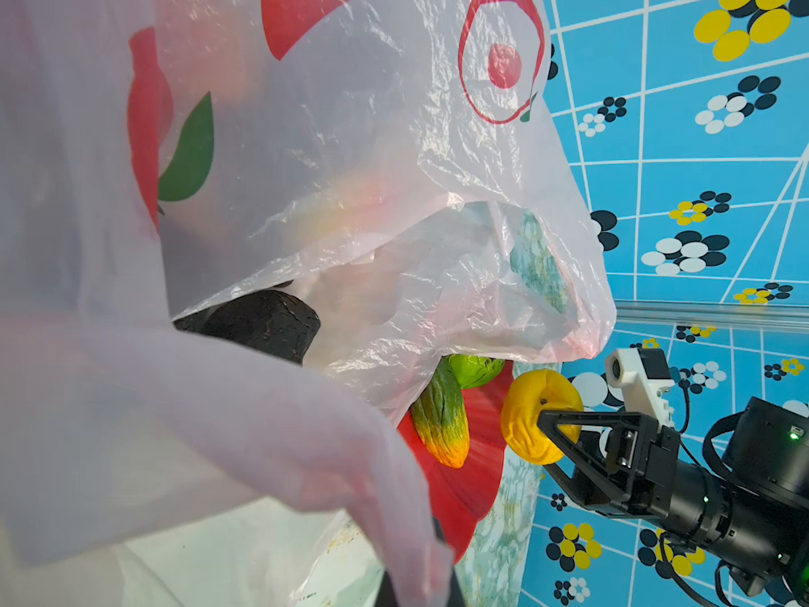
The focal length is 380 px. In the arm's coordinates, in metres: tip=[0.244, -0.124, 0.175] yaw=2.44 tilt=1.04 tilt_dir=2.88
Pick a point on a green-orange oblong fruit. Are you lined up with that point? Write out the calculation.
Green-orange oblong fruit: pixel (440, 418)
Going straight down, the gripper lands at: (368, 519)
Gap right in the image ~ 0.228 m
Gap up in the image ~ -0.059 m, after correcting for the viewing angle (in raw pixels, the point is above the landing spot)
Image right, in the arm's axes = (cos(yaw), sin(yaw)) = (cos(2.44), sin(2.44)) = (-0.764, 0.645)
Image up, in the arm's axes = (-sin(yaw), cos(yaw)) = (-0.645, -0.764)
Move = gap right * image right + gap up * image up = 0.228 * (-0.764, 0.645) + (-0.059) * (-0.645, -0.764) = (-0.136, 0.192) m
New position = tip + move = (0.244, -0.124) + (-0.136, 0.192) = (0.108, 0.068) m
Length of the move = sqrt((-0.136)**2 + 0.192**2) = 0.235 m
Lined up (within 0.02 m)? 0.235 >= 0.02, so no
